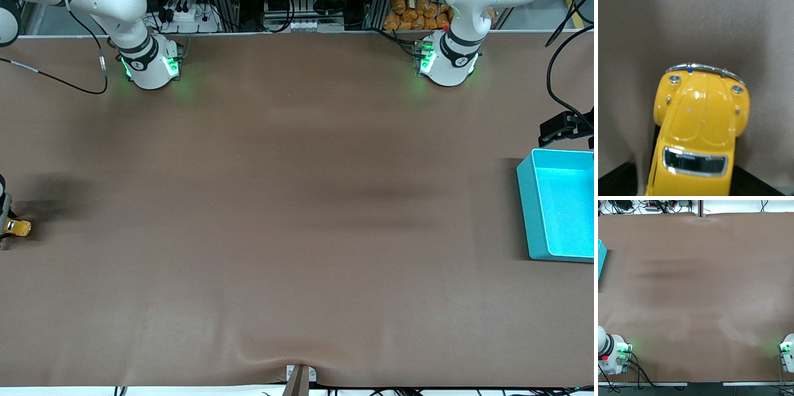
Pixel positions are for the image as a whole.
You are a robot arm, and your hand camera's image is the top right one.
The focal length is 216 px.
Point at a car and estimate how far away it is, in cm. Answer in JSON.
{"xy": [699, 118], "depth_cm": 10.3}
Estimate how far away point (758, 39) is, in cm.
12.0
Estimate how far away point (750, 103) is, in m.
0.125
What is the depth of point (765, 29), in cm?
11.9
